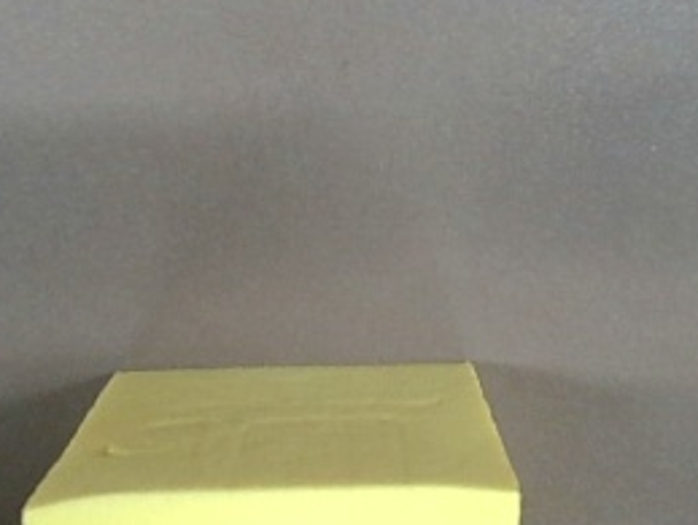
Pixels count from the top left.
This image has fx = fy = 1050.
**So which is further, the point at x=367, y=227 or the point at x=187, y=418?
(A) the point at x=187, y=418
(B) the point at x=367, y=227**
B

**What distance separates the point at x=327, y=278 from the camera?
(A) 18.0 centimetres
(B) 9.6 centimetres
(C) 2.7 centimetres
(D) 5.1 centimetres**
A

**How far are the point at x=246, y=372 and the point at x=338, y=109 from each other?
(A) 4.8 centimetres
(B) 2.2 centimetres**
A

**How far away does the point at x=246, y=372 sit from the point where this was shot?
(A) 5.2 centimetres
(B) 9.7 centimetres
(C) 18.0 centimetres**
C

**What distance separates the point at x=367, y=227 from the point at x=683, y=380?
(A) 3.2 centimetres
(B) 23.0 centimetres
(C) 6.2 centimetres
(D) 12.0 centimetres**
C

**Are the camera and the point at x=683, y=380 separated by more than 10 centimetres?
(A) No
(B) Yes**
B

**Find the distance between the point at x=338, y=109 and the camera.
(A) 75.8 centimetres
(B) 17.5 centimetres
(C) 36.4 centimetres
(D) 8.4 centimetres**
B

